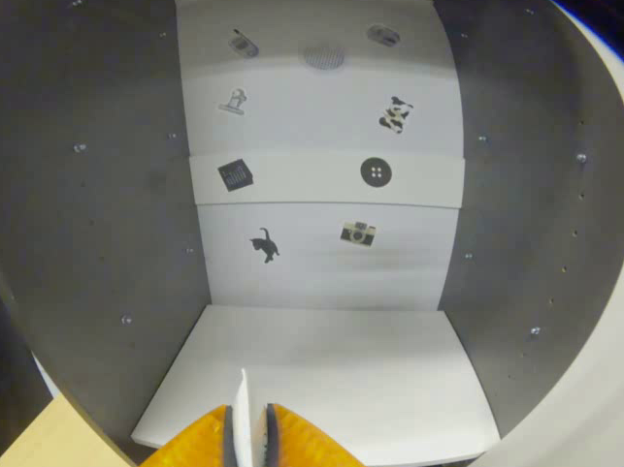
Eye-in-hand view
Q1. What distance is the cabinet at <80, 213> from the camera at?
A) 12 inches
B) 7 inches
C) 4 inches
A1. B)

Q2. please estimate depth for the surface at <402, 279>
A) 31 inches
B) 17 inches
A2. B)

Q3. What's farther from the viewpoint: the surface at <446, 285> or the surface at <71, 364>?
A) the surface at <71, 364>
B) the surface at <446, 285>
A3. B)

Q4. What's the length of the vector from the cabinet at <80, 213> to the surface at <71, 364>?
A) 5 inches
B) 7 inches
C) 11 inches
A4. A)

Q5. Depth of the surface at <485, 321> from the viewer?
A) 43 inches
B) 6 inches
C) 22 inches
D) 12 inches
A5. D)

